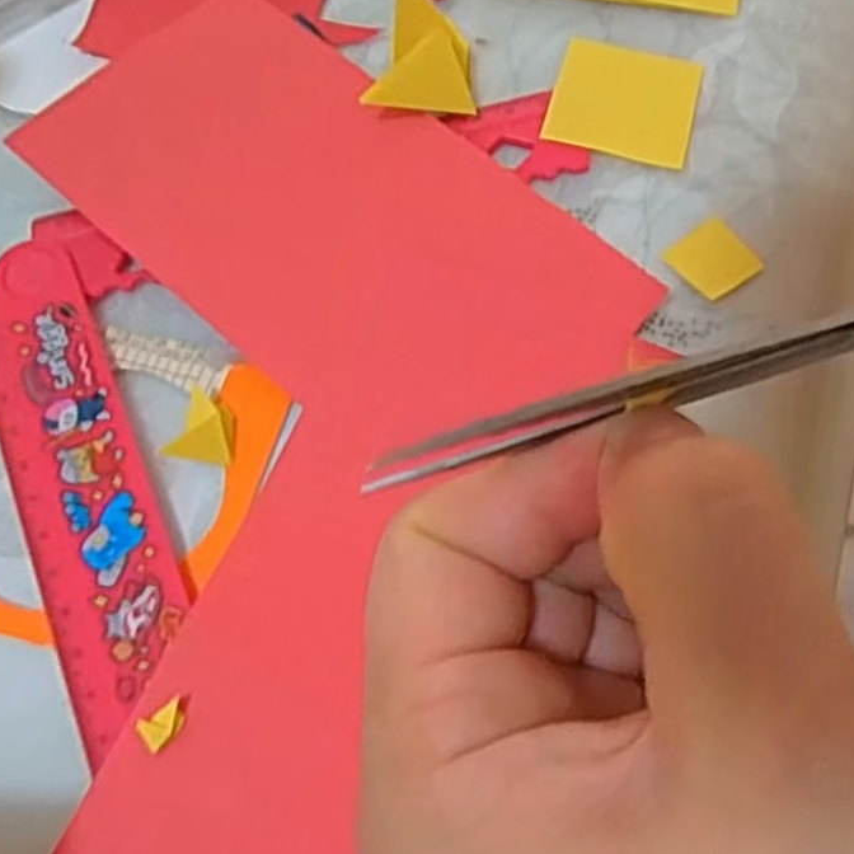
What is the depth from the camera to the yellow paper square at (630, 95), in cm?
28.2
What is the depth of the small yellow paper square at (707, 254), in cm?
25.9
